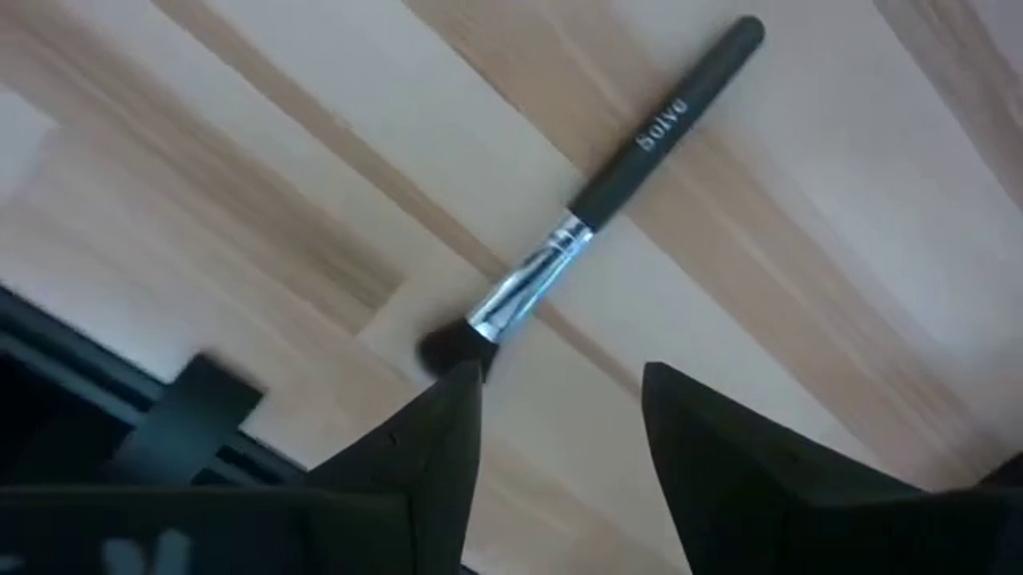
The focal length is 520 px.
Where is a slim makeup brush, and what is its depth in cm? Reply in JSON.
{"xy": [467, 341], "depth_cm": 16.8}
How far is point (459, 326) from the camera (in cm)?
16.8
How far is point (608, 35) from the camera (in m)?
0.14
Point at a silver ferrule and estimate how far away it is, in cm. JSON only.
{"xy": [502, 310], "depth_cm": 16.4}
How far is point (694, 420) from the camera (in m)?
0.08
